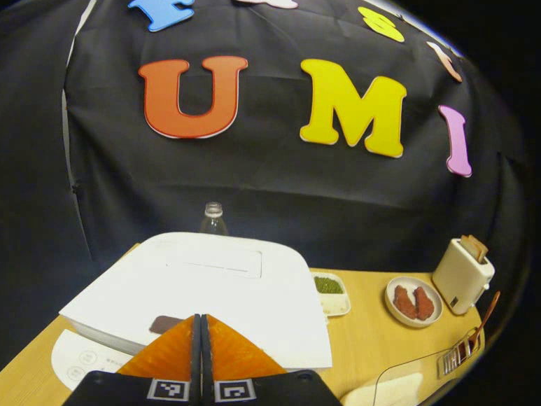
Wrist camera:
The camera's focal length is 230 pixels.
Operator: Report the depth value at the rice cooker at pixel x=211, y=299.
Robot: 191mm
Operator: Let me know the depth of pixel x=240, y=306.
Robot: 188mm
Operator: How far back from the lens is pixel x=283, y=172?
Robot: 619mm
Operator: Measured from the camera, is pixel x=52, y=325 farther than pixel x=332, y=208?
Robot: no
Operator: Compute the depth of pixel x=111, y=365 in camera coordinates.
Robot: 82mm
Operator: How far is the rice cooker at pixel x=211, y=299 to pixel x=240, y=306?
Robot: 30mm
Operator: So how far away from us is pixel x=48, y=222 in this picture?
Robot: 435mm
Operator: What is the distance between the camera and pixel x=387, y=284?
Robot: 519mm
